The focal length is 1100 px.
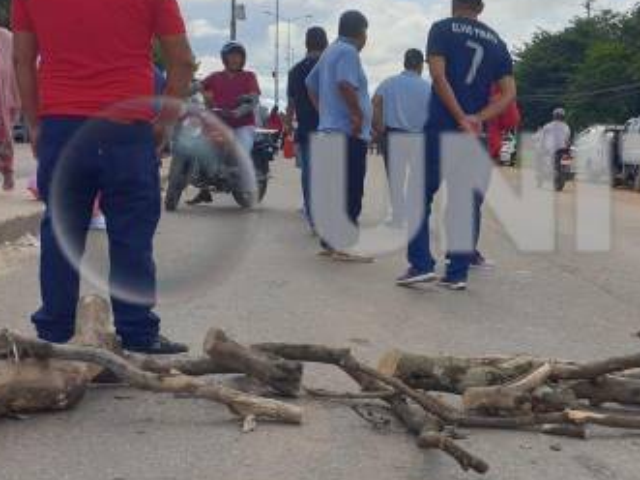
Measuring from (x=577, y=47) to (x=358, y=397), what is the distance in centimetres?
7552

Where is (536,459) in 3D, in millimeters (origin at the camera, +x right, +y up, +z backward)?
(677, -690, -3419)

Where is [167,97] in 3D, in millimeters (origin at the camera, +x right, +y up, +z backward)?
(-605, 576, -4576)

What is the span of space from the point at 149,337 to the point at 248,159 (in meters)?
7.48

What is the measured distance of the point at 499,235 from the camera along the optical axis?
11.1 meters

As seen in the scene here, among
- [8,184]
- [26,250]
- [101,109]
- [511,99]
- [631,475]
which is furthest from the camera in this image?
[8,184]

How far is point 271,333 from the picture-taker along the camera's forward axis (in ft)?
17.7

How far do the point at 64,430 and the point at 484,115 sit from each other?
12.4ft

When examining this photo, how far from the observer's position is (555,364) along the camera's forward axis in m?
3.98

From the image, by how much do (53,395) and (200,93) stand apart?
789cm

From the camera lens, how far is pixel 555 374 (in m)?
3.92

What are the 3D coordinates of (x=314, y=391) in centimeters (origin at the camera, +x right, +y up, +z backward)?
(-1, -56, -416)

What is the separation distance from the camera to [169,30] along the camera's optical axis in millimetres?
4535

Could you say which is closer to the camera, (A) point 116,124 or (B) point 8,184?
(A) point 116,124

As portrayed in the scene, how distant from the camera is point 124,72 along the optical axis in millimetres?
4462

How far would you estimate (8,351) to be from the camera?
3809 mm

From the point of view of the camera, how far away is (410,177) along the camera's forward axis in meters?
7.50

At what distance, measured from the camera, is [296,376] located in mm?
4044

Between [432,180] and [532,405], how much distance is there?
131 inches

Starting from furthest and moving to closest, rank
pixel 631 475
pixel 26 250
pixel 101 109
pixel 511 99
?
pixel 26 250 > pixel 511 99 > pixel 101 109 > pixel 631 475

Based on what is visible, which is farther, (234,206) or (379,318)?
(234,206)

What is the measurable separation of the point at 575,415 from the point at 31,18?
101 inches

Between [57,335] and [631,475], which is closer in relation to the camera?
[631,475]
